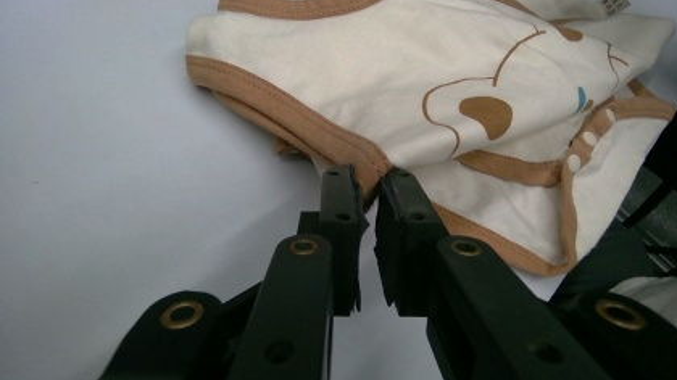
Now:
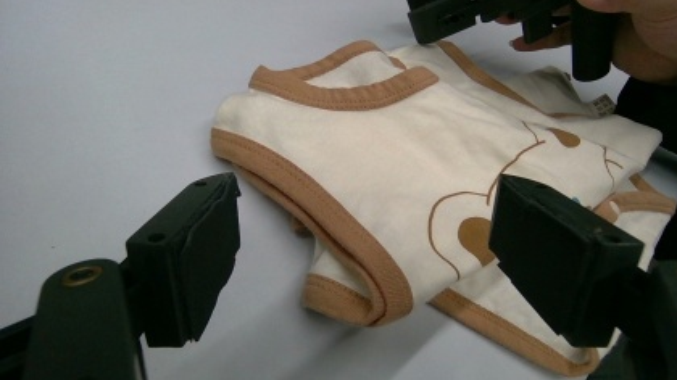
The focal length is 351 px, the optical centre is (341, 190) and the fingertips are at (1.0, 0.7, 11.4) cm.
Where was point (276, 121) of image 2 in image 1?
[248, 39]
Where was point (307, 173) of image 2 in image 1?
[284, 91]
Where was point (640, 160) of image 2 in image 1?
[648, 58]
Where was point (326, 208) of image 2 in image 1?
[305, 120]
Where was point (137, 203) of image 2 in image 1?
[115, 136]
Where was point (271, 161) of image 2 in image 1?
[247, 83]
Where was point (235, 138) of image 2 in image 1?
[207, 62]
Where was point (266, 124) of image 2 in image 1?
[238, 44]
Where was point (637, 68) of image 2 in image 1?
out of view
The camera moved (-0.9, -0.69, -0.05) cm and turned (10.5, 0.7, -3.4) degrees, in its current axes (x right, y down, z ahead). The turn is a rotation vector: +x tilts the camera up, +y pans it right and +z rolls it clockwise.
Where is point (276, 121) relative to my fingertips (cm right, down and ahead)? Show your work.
In image 1: (248, 39)
Lens distortion: small
With the camera's turn undone = (248, 39) rotated by (-10.5, -0.7, 3.4) degrees = (256, 105)
Disparity in x = 256 − 276 = -20 px
Pixels from centre = 256 − 341 = -85 px
Depth = (focal length × move right − pixels from centre × move ahead) / disparity = (351 × (-0.9) − (-85) × (-0.05)) / (-20) = (-315.9 − 4.25) / (-20) = -320.15 / (-20) = 16.0 cm
Right of the camera = (x − centre x) × depth / focal length = (276 − 341) × 16.0 / 351 = -3.0 cm
Down from the camera = (y − centre y) × depth / focal length = (121 − 190) × 16.0 / 351 = -3.1 cm
Offset = (right, down, depth) − fingertips = (-3.0, -3.1, 16.0) − (1.0, 0.7, 11.4) = (-4.0, -3.8, 4.6) cm
Would closing now pinch that exact spot? no
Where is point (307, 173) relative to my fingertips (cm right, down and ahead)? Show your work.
In image 1: (284, 91)
Lens distortion: small
With the camera's turn undone = (284, 91) rotated by (-10.5, -0.7, 3.4) degrees = (286, 154)
Disparity in x = 286 − 307 = -21 px
Pixels from centre = 286 − 341 = -55 px
Depth = (focal length × move right − pixels from centre × move ahead) / disparity = (351 × (-0.9) − (-55) × (-0.05)) / (-21) = (-315.9 − 2.75) / (-21) = -318.65 / (-21) = 15.2 cm
Right of the camera = (x − centre x) × depth / focal length = (307 − 341) × 15.2 / 351 = -1.5 cm
Down from the camera = (y − centre y) × depth / focal length = (173 − 190) × 15.2 / 351 = -0.7 cm
Offset = (right, down, depth) − fingertips = (-1.5, -0.7, 15.2) − (1.0, 0.7, 11.4) = (-2.5, -1.4, 3.8) cm
Would closing now pinch that exact spot? no
